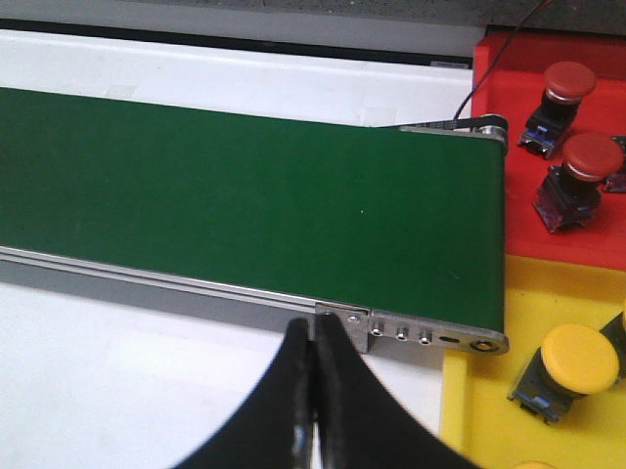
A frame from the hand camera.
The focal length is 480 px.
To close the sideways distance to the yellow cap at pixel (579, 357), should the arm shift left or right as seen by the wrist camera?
right
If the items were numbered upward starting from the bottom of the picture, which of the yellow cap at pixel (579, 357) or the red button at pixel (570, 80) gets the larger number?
the red button
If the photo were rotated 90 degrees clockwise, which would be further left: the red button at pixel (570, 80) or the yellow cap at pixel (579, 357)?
the yellow cap
